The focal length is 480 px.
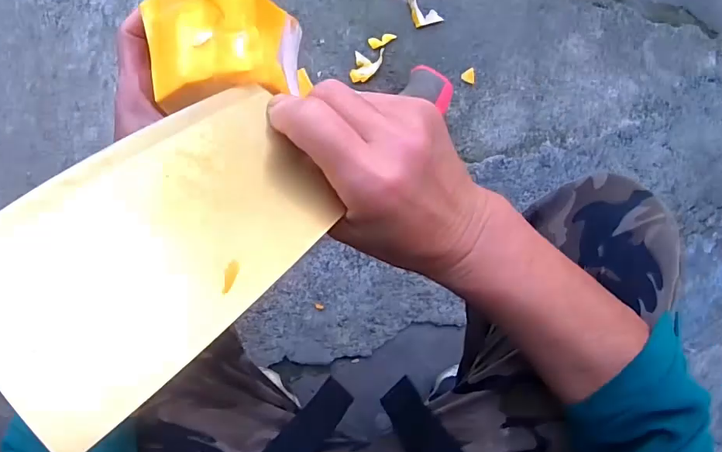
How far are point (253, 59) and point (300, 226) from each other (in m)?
0.097

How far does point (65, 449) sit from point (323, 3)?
0.607 m

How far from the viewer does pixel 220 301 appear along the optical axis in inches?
6.16

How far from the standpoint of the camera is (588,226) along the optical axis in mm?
302

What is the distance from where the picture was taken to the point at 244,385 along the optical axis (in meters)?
0.355

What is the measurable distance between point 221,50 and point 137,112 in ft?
0.204

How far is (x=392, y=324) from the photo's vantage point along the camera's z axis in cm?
61.1

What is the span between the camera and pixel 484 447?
0.312 m

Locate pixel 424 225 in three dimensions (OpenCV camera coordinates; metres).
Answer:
(0.028, 0.000, 0.212)

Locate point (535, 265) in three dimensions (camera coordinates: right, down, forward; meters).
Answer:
(0.092, 0.021, 0.236)

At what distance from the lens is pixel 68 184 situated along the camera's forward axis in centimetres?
14.7

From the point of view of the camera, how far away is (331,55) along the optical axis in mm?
593

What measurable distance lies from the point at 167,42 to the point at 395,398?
0.327 metres

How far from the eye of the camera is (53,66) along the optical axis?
1.987 feet

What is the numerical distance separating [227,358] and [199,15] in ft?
0.848

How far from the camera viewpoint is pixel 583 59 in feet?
1.913

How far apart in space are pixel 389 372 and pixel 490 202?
1.364 ft

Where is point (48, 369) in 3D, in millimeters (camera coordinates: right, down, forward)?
(-89, 45, 114)
